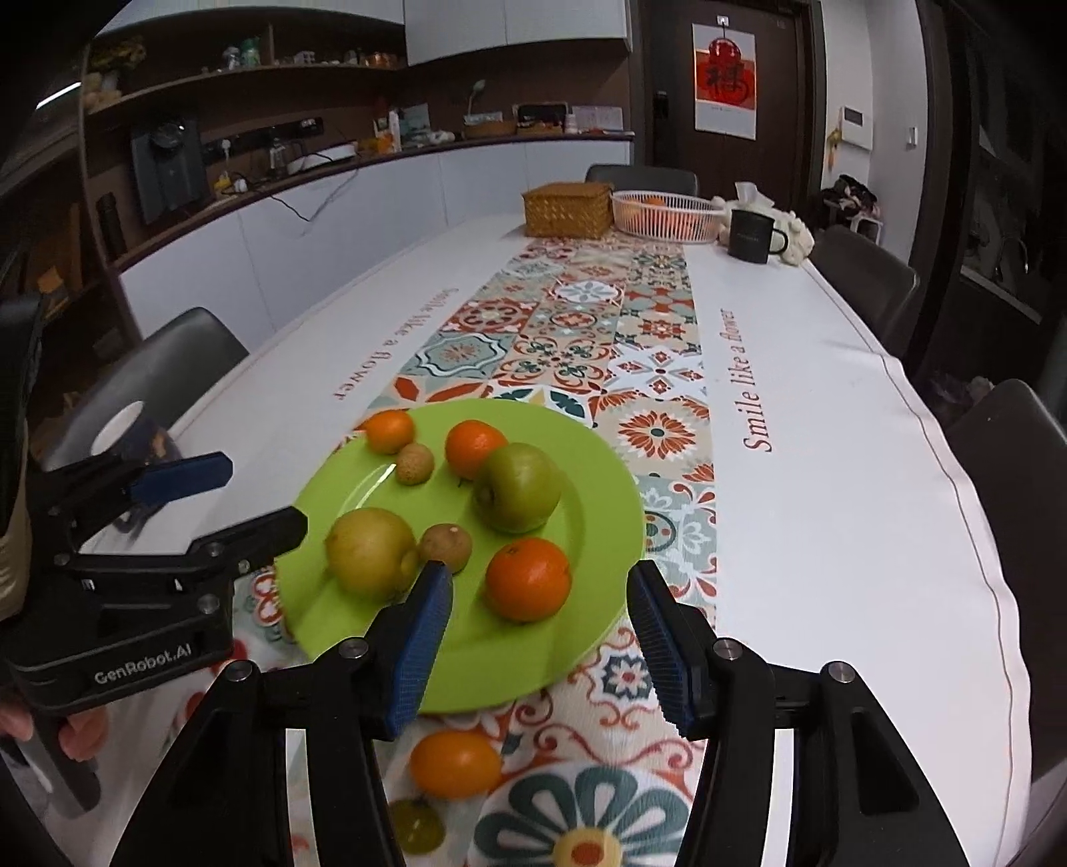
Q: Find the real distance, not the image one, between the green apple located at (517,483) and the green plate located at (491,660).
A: 8.9 cm
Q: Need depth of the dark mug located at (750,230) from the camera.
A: 60.8 cm
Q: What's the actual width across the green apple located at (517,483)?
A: 4.6 cm
